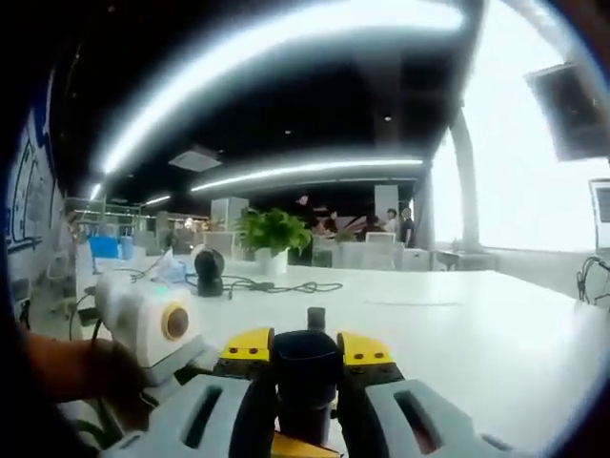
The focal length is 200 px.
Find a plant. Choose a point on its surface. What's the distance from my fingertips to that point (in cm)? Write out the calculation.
Where the fingertips would meet: at (331, 317), depth ≈ 12.8 cm
Plant: at (274, 229), depth ≈ 89.3 cm
Ahead = object depth - fingertip depth = 89.3 - 12.8 = 76.5 cm
Right of the fingertips ≈ -19.4 cm
Down from the fingertips ≈ -8.0 cm
Total distance = √(ahead² + right² + down²) = √(76.5² + (-19.4)² + (-8.0)²) = 79.3 cm
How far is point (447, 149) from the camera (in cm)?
261.1
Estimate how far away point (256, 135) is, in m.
3.00
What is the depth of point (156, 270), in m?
0.59
